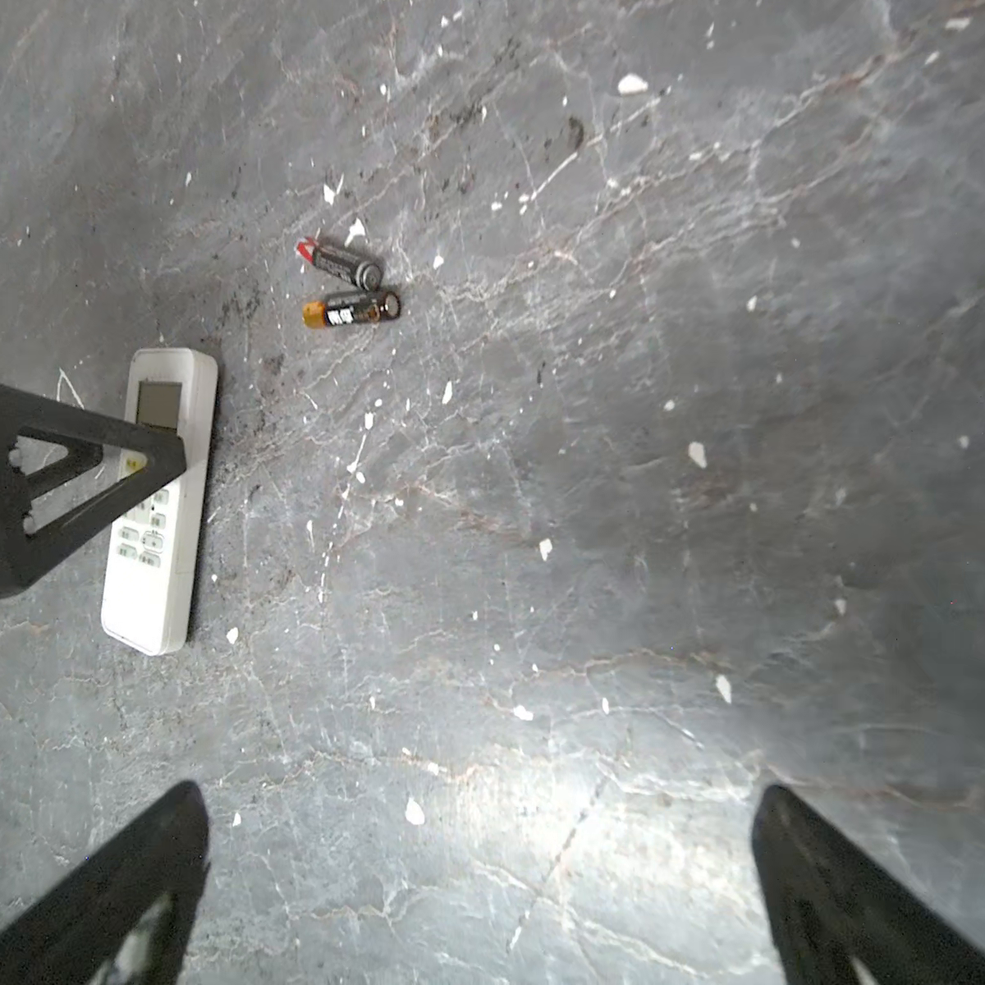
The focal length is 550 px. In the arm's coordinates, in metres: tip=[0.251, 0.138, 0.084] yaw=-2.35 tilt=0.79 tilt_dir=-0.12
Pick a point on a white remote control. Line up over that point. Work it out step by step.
White remote control: pixel (153, 545)
Spot straight below the gripper: (612, 715)
Offset right in the picture ≈ -0.211 m
Offset up in the picture ≈ 0.050 m
Picture right, in the arm's axes = (cos(yaw), sin(yaw)) = (cos(-2.35), sin(-2.35)) = (-0.703, -0.711)
Picture up, in the arm's axes = (-sin(yaw), cos(yaw)) = (0.711, -0.703)
Move = offset right * picture right + offset up * picture up = -0.211 * (-0.703, -0.711) + 0.050 * (0.711, -0.703) = (0.184, 0.115) m
Goal = tip + move = (0.251, 0.138) + (0.184, 0.115) = (0.435, 0.253) m
Distance to move = sqrt(0.184^2 + 0.115^2) = 0.217 m
Lined up already (within 0.02 m)? 0.217 >= 0.02, so no
